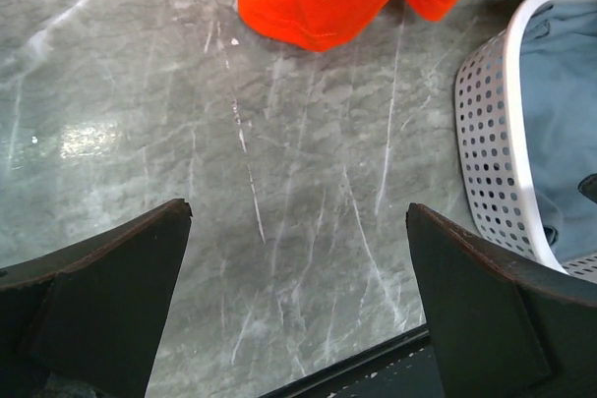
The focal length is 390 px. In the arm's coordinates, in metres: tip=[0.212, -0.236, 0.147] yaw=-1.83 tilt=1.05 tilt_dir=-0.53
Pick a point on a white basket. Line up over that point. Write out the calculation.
White basket: pixel (488, 102)
Going straight down, the gripper lands at: (224, 208)
Error right in the picture ≈ 0.187 m
Error up in the picture ≈ 0.084 m
Picture right, in the arm's axes = (cos(yaw), sin(yaw)) = (cos(-1.83), sin(-1.83)) = (-0.256, -0.967)
Picture up, in the arm's axes = (-sin(yaw), cos(yaw)) = (0.967, -0.256)
Move = error right × picture right + error up × picture up = 0.187 × (-0.256, -0.967) + 0.084 × (0.967, -0.256) = (0.033, -0.202) m
New position = tip + move = (0.212, -0.236) + (0.033, -0.202) = (0.245, -0.438) m
Length of the move = √(0.033² + (-0.202)²) = 0.205 m
Lined up to begin with (within 0.02 m)? 0.205 ≥ 0.02, so no
